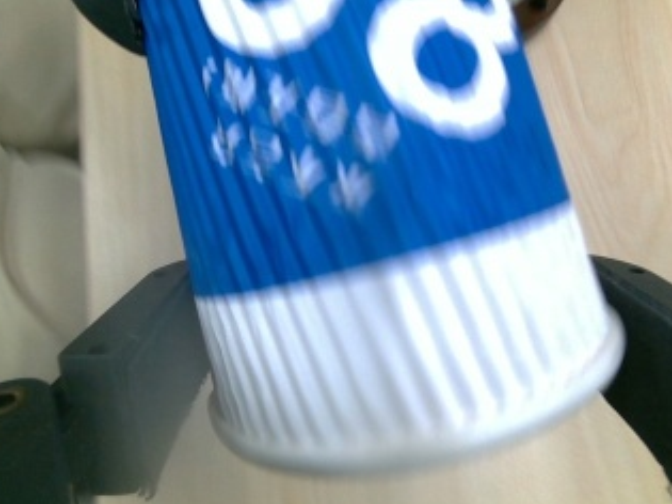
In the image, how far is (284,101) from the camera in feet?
0.217

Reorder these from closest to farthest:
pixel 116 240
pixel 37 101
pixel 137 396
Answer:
pixel 137 396 → pixel 116 240 → pixel 37 101

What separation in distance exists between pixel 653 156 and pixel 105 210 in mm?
249

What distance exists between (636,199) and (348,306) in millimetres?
198

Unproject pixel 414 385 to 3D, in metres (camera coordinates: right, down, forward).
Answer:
(0.012, 0.020, 0.068)

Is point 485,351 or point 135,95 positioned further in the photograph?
point 135,95

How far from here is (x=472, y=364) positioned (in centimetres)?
6.9

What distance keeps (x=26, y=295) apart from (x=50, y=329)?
2.3 cm

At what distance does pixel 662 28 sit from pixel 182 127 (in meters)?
0.263

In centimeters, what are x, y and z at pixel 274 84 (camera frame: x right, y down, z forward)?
(-0.9, -2.4, 6.6)

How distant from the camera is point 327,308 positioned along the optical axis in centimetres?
6.9

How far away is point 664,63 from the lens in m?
0.224

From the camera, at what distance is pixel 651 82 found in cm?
22.1

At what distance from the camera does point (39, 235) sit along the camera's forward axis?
11.10 inches

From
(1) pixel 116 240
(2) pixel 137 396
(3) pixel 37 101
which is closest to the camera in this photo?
(2) pixel 137 396

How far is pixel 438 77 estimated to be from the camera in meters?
0.067

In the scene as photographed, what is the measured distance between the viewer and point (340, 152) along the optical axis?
2.60 inches

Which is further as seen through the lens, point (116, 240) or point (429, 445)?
point (116, 240)

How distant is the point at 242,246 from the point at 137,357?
0.071 feet

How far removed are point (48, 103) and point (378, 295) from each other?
356 mm

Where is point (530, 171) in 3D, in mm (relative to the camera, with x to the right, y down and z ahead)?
(31, -13, 73)

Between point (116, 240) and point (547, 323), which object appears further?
point (116, 240)

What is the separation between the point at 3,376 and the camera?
0.869 ft
